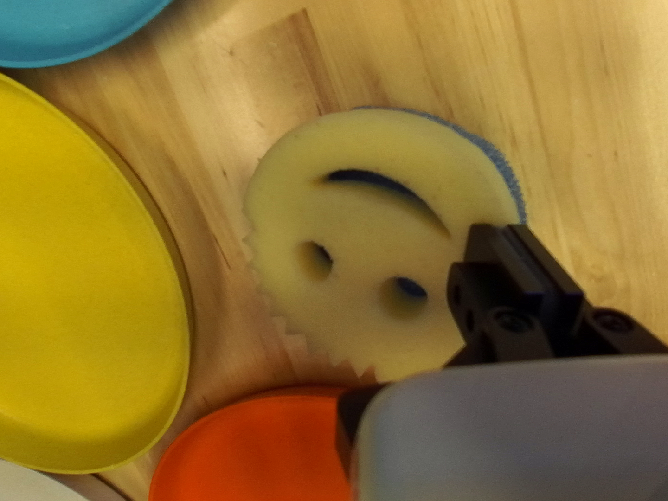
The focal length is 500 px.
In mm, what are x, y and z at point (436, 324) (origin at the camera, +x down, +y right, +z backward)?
(26, 35, -175)

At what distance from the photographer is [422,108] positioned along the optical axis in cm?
20.3

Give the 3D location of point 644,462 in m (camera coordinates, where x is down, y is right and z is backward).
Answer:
(0.027, 0.040, -0.066)

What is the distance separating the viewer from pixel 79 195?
0.819 feet

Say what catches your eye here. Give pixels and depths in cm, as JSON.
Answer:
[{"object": "table", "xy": [632, 166], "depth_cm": 19.5}, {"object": "sponge", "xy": [355, 217], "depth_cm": 17.1}, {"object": "yellow plate", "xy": [12, 279], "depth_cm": 28.1}]

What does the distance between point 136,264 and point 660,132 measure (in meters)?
0.24

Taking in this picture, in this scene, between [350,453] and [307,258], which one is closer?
[350,453]

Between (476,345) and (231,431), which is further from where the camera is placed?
(231,431)

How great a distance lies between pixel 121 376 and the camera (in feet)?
0.95

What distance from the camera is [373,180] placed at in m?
0.17

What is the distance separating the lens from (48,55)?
0.21 m

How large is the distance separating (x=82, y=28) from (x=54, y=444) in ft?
0.85

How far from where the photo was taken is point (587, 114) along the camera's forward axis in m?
0.19

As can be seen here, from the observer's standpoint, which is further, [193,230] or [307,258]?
[193,230]

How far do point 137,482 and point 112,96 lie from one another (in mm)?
253

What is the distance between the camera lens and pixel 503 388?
3.01 inches

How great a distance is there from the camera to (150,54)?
0.22 meters

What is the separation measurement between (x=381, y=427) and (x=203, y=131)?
0.19 meters
